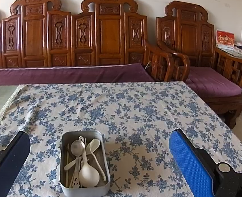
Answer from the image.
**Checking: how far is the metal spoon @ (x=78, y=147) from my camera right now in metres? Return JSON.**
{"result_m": 0.498}

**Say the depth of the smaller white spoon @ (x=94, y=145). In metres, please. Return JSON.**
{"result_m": 0.526}

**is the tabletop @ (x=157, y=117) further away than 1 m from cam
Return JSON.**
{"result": false}

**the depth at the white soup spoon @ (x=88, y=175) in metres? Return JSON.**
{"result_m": 0.413}

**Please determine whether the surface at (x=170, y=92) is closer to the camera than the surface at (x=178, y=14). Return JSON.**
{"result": true}

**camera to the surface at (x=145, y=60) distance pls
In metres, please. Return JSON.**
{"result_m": 1.566}

